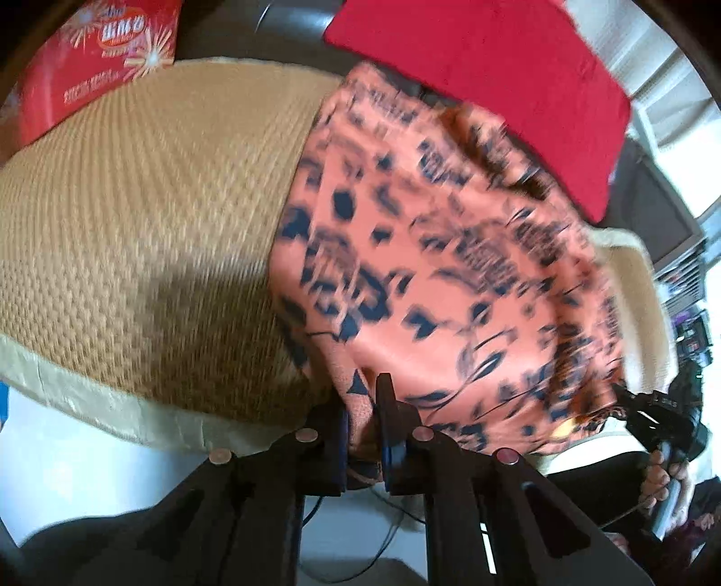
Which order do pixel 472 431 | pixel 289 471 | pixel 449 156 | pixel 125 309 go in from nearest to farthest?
pixel 289 471 → pixel 125 309 → pixel 472 431 → pixel 449 156

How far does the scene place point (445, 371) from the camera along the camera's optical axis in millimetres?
148

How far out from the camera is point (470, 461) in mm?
67

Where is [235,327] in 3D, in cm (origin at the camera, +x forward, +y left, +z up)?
(13.8, 6.7, -1.0)

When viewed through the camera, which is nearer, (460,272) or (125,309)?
(125,309)

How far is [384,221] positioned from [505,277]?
0.111 m

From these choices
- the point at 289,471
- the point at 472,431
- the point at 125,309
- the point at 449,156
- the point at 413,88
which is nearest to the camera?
the point at 289,471

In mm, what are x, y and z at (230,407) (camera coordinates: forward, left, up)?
(136, 72, -55)

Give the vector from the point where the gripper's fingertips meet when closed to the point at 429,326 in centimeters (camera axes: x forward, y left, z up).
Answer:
(2.0, -3.9, 2.5)

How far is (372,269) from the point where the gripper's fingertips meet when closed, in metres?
0.060

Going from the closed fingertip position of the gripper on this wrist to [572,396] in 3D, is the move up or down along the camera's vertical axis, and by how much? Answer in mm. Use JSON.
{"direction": "down", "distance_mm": 39}

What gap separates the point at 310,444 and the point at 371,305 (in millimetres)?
84

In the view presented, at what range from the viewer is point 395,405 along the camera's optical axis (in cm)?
9.3

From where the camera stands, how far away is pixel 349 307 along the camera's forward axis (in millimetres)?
135

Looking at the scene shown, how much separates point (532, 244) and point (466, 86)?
43.6 centimetres

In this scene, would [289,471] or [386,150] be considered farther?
[386,150]

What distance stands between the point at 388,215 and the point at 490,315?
3.81 inches

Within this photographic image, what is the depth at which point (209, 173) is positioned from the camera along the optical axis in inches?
6.12

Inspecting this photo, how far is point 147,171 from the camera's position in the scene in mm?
137

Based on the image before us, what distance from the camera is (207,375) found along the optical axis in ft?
0.432

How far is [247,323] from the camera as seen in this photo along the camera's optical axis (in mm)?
140

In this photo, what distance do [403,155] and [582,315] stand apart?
0.706 feet

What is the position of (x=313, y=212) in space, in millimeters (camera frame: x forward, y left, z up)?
(149, 26, 54)

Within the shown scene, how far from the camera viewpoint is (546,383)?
7.08 inches

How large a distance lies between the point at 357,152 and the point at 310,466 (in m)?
0.209

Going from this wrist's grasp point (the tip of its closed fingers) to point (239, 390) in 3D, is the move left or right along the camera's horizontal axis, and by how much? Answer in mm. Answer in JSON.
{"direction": "left", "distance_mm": 66}

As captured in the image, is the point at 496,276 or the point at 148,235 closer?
the point at 148,235
